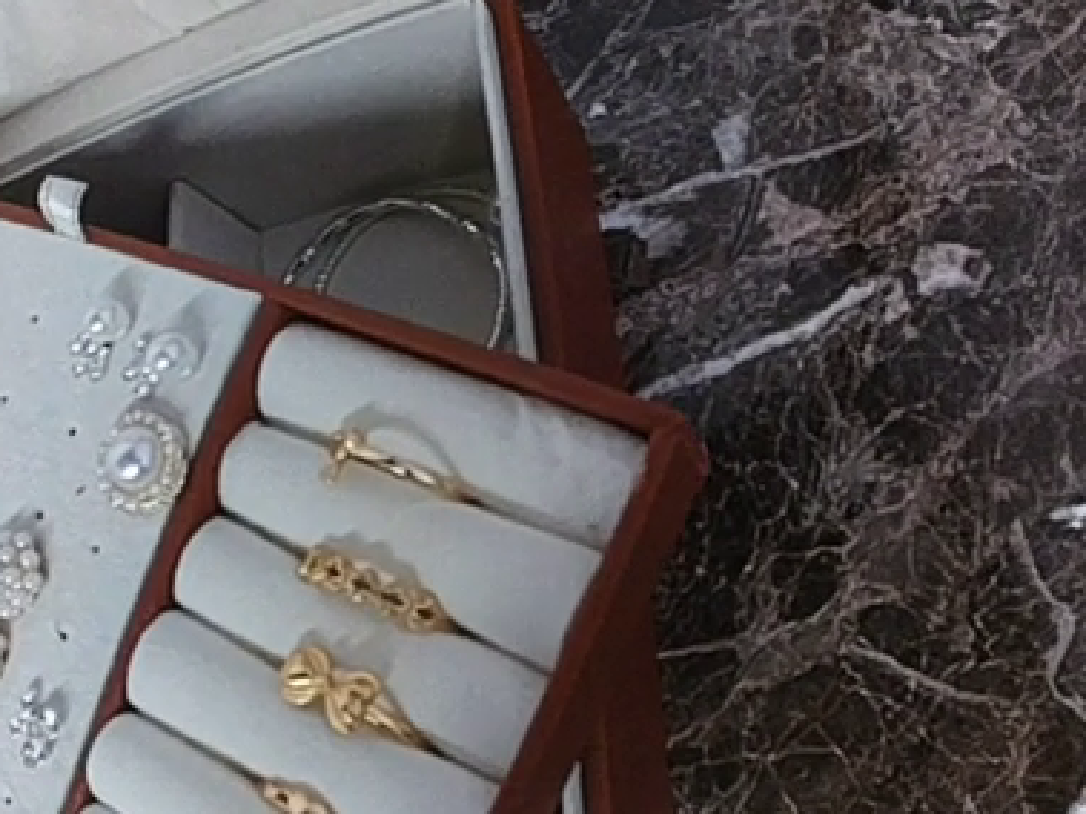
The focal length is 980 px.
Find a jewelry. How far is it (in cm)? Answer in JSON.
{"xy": [356, 703], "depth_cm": 12.0}
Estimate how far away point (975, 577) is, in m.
0.171
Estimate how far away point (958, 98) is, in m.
0.182
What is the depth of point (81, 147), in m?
0.194
